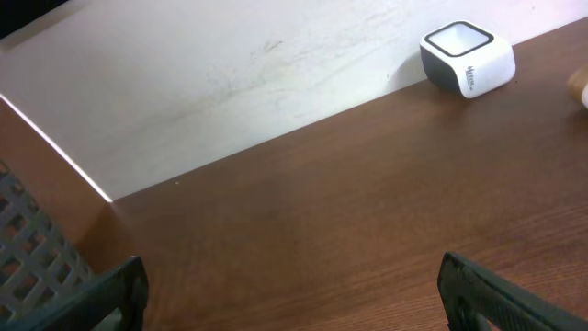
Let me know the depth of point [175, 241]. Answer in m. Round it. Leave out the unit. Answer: 0.46
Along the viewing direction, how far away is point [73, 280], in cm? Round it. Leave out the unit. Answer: 35
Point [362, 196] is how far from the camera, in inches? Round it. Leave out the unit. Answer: 15
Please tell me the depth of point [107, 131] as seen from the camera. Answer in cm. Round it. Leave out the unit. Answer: 63
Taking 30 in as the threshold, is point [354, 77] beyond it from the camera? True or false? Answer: False.
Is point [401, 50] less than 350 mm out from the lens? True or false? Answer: False.
